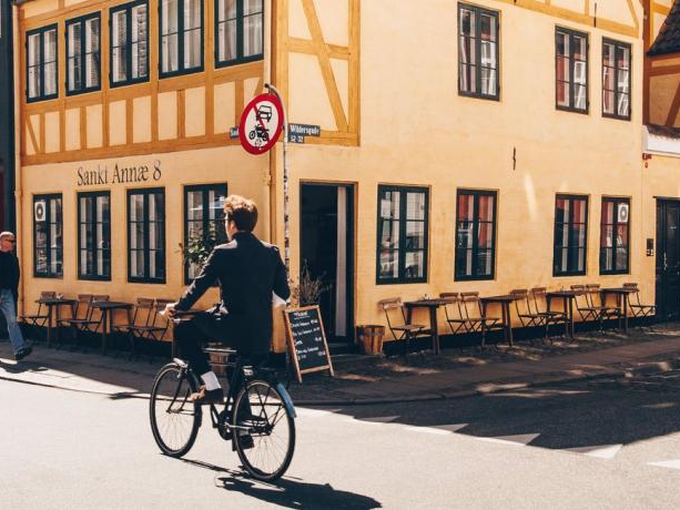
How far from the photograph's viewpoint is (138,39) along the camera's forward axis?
15.8 meters

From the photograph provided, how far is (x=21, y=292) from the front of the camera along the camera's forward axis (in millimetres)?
18220

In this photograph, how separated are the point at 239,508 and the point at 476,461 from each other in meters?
2.10

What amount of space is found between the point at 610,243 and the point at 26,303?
33.5ft

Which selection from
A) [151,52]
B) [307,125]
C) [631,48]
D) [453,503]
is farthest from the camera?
[631,48]

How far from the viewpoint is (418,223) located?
1537 cm

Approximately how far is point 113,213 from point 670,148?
33.4 feet

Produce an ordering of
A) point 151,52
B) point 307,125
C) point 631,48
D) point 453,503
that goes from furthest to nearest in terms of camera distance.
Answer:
point 631,48 → point 151,52 → point 307,125 → point 453,503

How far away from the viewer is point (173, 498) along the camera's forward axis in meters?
6.72

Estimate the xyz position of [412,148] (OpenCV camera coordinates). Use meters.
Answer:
(1.01, -1.51, 15.09)

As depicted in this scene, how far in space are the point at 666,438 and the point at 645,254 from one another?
37.7 ft

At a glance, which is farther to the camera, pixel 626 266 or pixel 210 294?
pixel 626 266

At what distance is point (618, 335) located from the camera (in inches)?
697

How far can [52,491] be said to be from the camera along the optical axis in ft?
22.5

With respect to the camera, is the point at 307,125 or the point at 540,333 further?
the point at 540,333

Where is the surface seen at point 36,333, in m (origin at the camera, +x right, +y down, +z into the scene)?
(-5.03, 1.30, 17.75)

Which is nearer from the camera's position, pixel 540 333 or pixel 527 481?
pixel 527 481

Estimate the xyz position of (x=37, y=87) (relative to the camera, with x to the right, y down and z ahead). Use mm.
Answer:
(-5086, -2823, 18003)

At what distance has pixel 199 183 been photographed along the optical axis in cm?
1471

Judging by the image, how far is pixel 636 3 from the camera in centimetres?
1922

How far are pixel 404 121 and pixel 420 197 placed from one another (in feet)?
3.79

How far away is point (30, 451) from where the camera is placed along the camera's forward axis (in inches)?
322

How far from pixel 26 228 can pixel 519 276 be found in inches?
327
